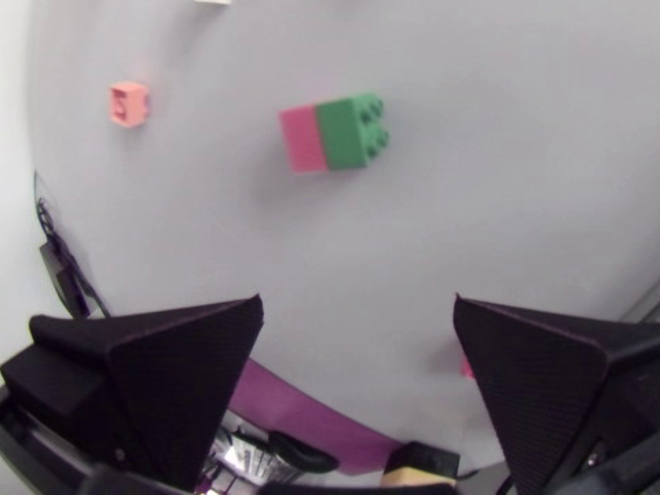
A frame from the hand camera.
Q: Which of the salmon brick at 129,102 and the green-and-pink brick at 330,134 is at the front, depth-wise?
A: green-and-pink brick
Q: Tell me how far into the scene pixel 432,425 sits, measured from the camera. I need it in millimetres. Roughly is fine.
A: 277
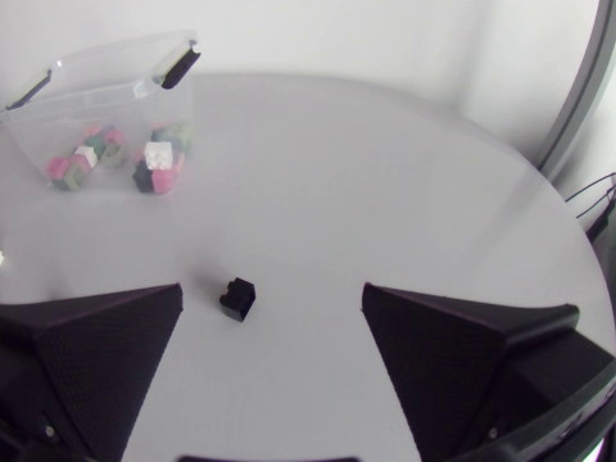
Q: Which of the container at 69,77 and the black brick at 239,298 is at the front, depth-wise?
A: black brick
Q: Tell me how far into the scene pixel 159,339 sits, measured from the camera. I need it in millimetres. Roughly is fine.
A: 80
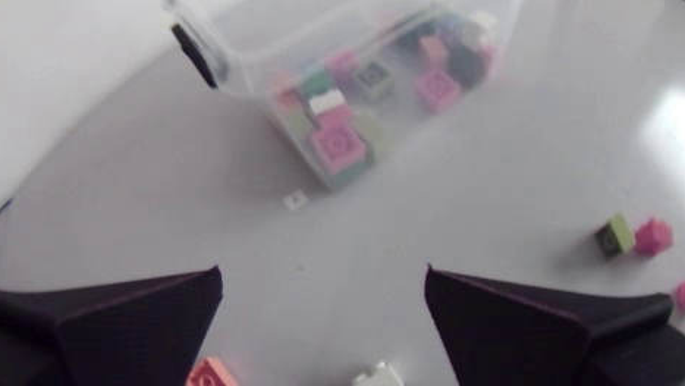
Q: Which of pixel 226,231 and the small orange duplo brick at 211,382 is at the front, depth-wise?
A: small orange duplo brick at 211,382
Q: Tell me how far into the scene pixel 456,19 sits, measured from the camera. I need it in millimetres. Roughly is fine.
A: 199
